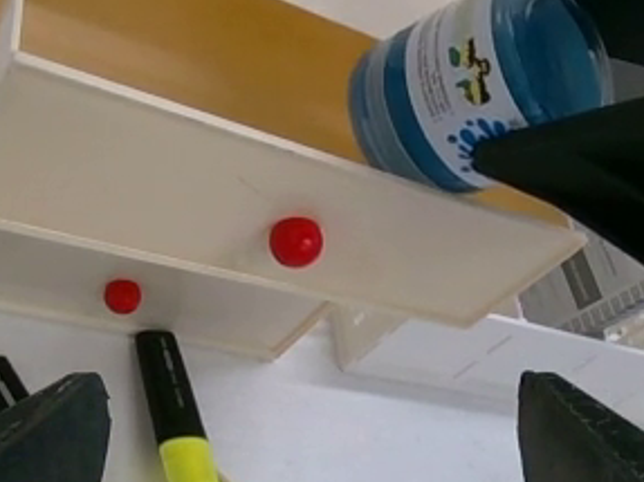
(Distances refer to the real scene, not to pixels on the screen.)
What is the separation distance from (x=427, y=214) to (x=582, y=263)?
31.2 cm

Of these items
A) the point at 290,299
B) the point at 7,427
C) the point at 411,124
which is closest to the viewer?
the point at 7,427

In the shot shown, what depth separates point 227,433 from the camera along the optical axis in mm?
492

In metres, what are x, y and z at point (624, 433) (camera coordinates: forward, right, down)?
(0.108, 0.038, 0.024)

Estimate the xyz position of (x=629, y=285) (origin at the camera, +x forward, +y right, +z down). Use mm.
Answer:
(569, 201, 30)

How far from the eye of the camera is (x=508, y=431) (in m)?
0.618

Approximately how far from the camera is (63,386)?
0.135 meters

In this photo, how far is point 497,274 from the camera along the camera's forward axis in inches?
14.15

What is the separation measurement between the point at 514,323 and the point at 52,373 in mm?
276

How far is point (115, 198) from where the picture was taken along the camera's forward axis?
0.944 ft

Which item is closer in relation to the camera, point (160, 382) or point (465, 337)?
point (160, 382)

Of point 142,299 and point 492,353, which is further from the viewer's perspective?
point 492,353

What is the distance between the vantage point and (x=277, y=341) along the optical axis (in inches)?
20.58

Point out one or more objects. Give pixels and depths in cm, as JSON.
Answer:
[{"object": "drawer", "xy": [180, 25], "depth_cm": 32.4}, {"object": "jar", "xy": [481, 77], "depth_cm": 27.3}]

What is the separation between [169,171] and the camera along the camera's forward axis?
281mm

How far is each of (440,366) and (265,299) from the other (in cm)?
15.5

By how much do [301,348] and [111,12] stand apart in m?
0.291

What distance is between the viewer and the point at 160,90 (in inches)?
13.60
